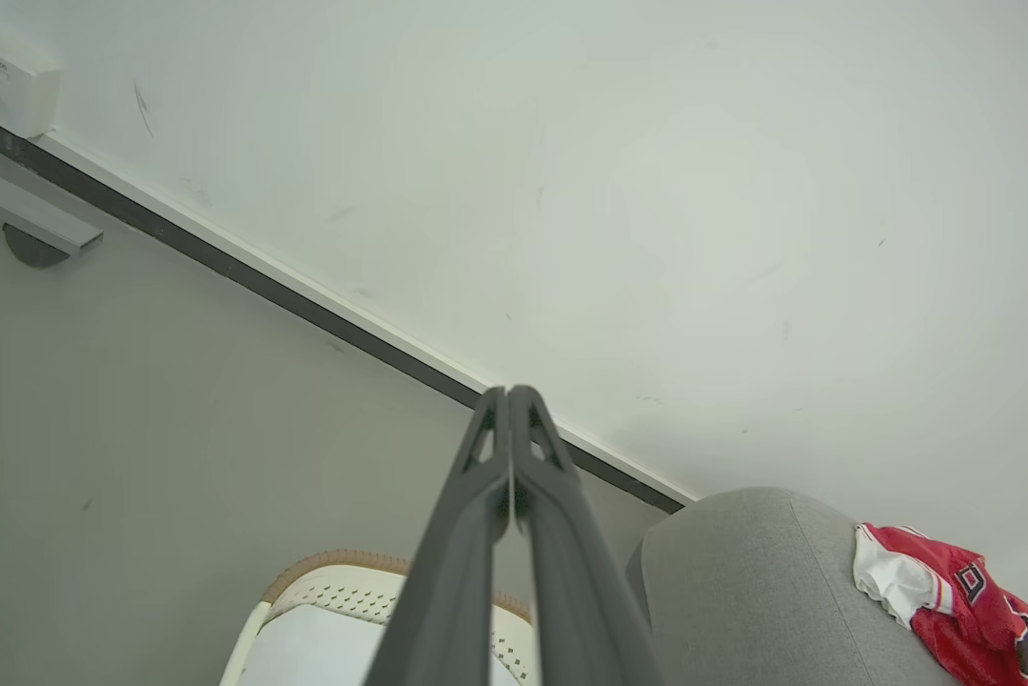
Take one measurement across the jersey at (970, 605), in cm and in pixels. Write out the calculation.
Physical size ≈ 9.3 cm
Endpoints: (929, 650), (993, 581)
Size in pixels = √((993 - 929)² + (650 - 581)²) = 94 px
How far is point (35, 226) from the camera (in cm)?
47.7
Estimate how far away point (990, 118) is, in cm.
49.3
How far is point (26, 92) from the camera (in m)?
0.50
